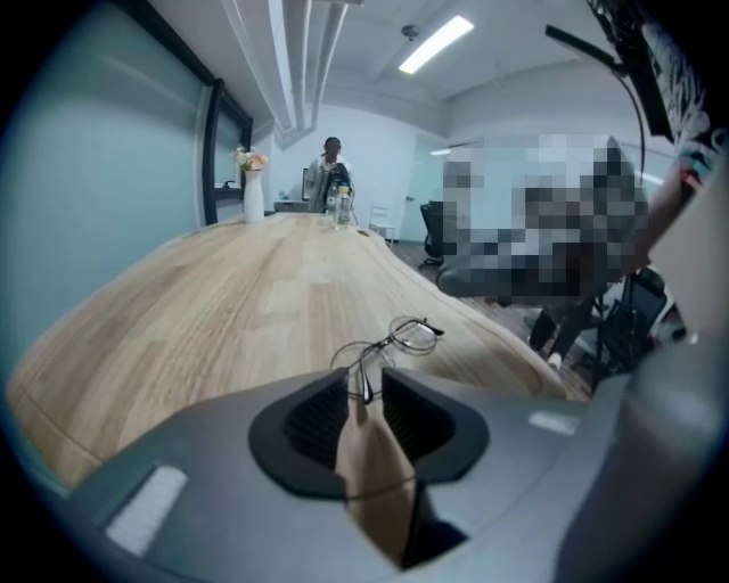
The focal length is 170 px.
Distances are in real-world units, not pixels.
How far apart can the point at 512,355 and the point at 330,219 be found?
1058 mm

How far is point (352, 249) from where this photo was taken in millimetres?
447

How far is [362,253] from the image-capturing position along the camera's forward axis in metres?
0.431

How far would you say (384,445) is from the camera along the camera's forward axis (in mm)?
86

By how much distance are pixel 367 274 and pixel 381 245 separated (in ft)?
0.836

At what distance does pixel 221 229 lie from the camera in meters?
0.562

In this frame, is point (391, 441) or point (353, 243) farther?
point (353, 243)

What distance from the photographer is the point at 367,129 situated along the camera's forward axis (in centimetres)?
267.2

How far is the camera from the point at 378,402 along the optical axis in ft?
0.370

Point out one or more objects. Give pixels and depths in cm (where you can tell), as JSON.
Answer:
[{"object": "person", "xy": [330, 172]}, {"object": "wooden table", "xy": [206, 296], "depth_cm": 18.8}]

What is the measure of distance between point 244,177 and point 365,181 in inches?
90.74

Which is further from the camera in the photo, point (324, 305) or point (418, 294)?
point (418, 294)

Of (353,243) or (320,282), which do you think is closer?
(320,282)

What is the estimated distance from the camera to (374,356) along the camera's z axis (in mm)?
152

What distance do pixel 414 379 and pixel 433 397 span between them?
0.019 meters

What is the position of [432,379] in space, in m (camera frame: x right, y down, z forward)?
(0.033, 0.047, 0.078)

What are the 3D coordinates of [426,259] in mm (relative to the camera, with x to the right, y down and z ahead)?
(1094, -528, 3031)

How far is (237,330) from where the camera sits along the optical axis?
0.493ft
